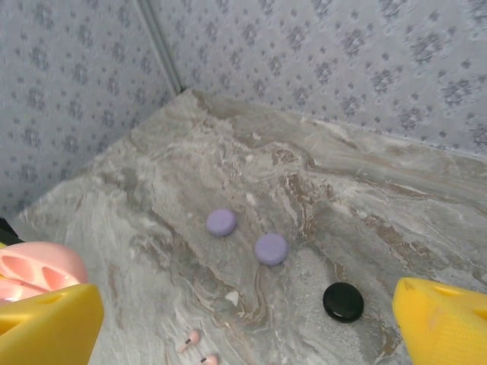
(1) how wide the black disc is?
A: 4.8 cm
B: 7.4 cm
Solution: A
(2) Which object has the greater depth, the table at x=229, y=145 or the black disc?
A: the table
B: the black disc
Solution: A
